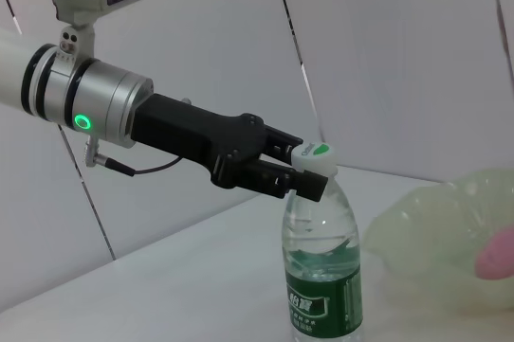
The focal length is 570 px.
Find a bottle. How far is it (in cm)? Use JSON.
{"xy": [321, 243], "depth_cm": 43.9}
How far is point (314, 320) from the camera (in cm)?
46.3
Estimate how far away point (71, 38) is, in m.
0.42
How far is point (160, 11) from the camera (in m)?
0.87
